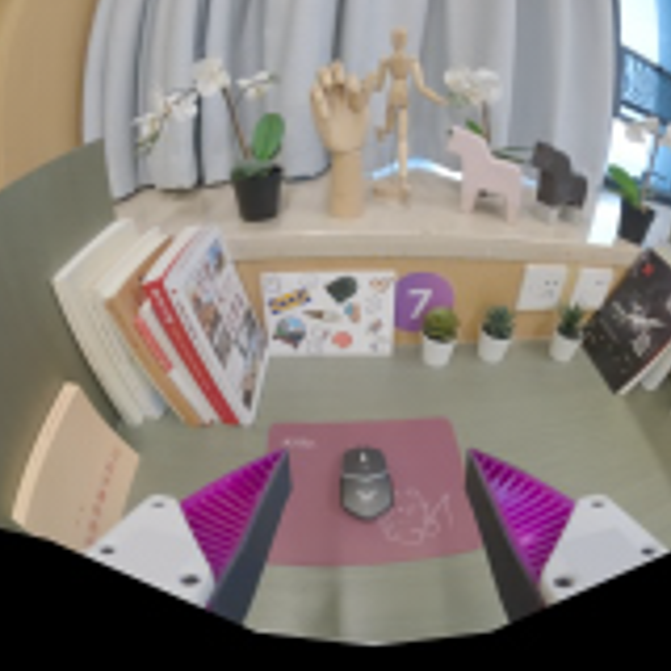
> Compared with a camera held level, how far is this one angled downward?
39°
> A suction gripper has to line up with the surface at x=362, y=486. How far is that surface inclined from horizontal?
11°
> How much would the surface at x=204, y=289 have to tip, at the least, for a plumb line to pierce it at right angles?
79°
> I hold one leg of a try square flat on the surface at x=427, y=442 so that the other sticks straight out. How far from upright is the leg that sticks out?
0°
